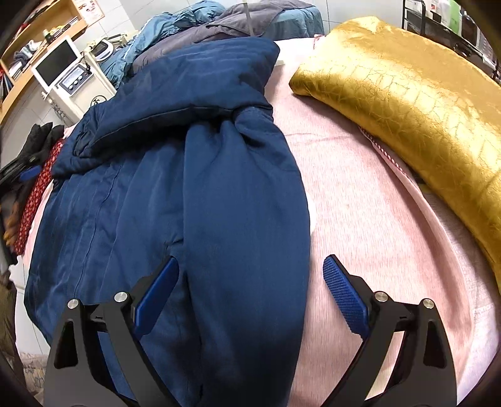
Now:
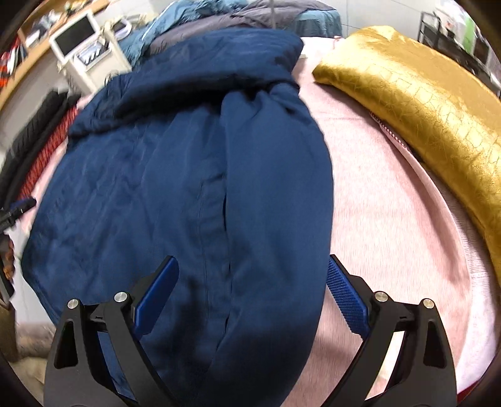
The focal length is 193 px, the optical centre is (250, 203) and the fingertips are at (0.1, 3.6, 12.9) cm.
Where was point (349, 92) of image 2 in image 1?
[332, 104]
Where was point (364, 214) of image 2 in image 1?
[352, 268]
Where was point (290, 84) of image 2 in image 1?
[259, 107]
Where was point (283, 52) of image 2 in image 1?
[252, 66]
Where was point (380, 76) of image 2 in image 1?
[369, 82]
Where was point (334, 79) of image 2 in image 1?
[313, 90]
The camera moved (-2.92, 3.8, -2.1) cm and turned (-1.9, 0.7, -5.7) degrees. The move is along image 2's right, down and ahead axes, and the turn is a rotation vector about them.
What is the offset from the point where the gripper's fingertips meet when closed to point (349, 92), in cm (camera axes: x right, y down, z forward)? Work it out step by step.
Match in image 1: (332, 104)
Lens distortion: too large to triangulate
Depth by eye ≈ 18.2 cm
Right of the camera ≈ 12.0 cm
Down from the camera ≈ -13.4 cm
Offset = (right, down, depth) - fingertips = (12.0, -13.4, 18.2) - (0.1, 3.6, 12.9) = (11.9, -17.0, 5.3) cm
Between the fingers? no
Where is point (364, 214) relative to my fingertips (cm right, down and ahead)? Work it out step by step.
Match in image 1: (352, 268)
Lens distortion: too large to triangulate
Depth by eye ≈ 13.8 cm
Right of the camera ≈ 9.4 cm
Down from the camera ≈ 0.9 cm
Offset = (right, down, depth) - fingertips = (9.4, 0.9, 13.8) - (0.1, 3.6, 12.9) = (9.3, -2.7, 0.9) cm
Between the fingers? no
